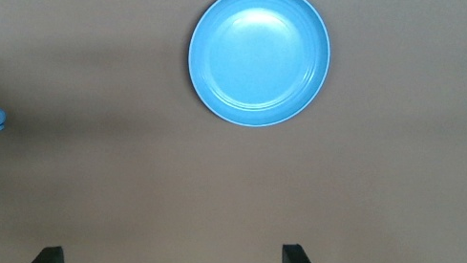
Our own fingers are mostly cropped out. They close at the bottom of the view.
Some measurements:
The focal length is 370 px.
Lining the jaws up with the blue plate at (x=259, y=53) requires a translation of ten centimetres right and eleven centimetres up.
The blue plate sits fifty-three centimetres from the camera.
